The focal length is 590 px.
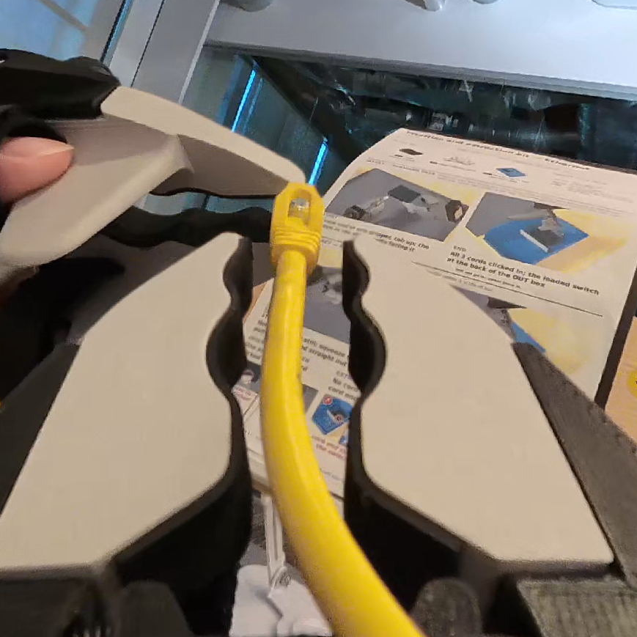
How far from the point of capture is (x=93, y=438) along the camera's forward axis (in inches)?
3.11

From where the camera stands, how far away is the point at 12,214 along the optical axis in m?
0.14

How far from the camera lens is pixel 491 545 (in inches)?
2.66

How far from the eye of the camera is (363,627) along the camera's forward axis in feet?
0.19

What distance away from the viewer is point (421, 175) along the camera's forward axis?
1.906ft

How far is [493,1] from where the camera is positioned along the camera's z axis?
2.88m

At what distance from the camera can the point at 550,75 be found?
2748 mm

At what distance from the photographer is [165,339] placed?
0.10 metres
